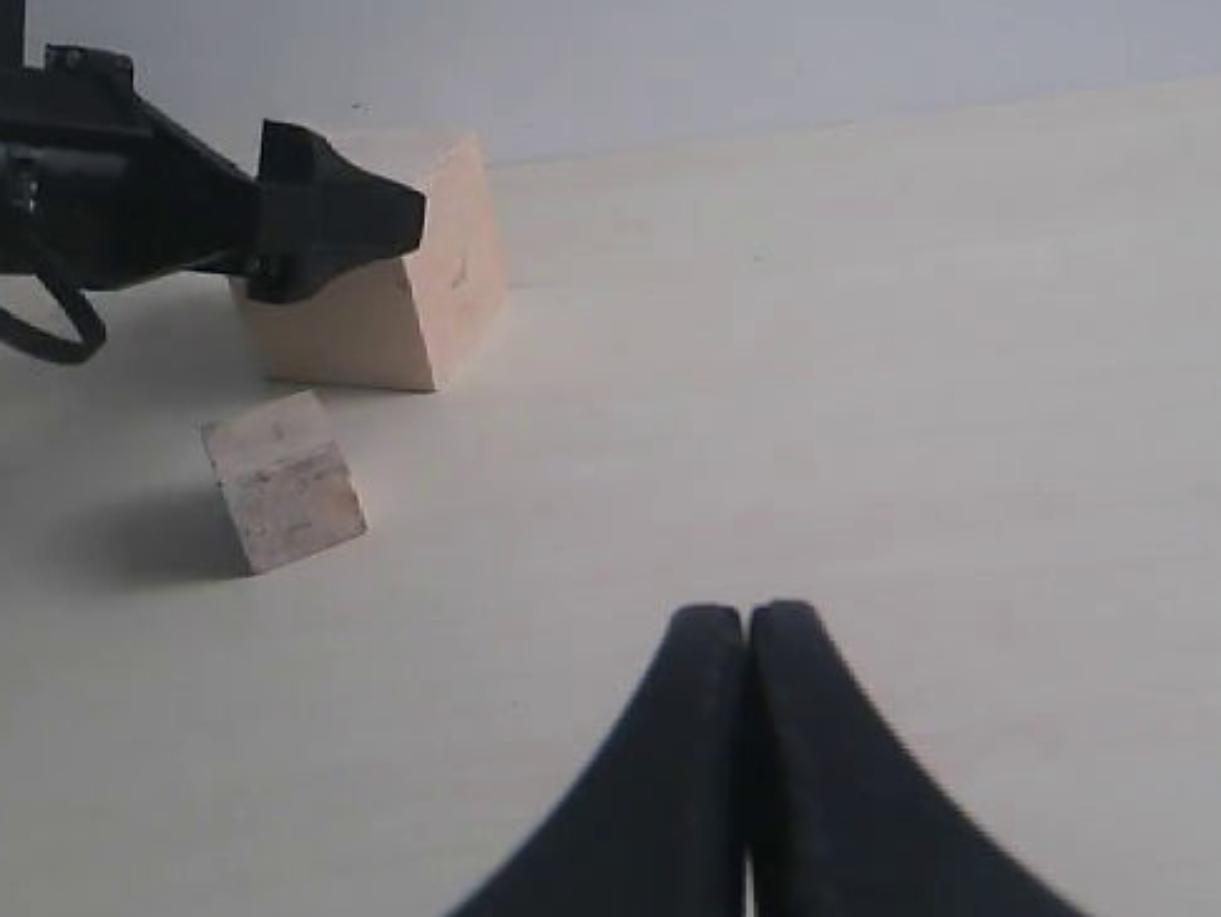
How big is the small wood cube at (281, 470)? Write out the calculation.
Actual size ≈ 5.2 cm
Edge pixels: (258, 407), (311, 553)
Apparent size = √((311 − 258)² + (553 − 407)²) = 155 px
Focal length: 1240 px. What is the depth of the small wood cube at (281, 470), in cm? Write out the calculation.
Distance = focal length × actual size / apparent size = 1240 × 5.2 / 155 = 41.6 cm
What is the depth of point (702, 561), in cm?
39.5
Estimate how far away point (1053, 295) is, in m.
0.515
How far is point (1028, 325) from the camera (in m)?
0.496
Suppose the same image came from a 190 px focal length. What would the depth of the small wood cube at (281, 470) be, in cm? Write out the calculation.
Distance = focal length × actual size / apparent size = 190 × 5.2 / 155 = 6.4 cm
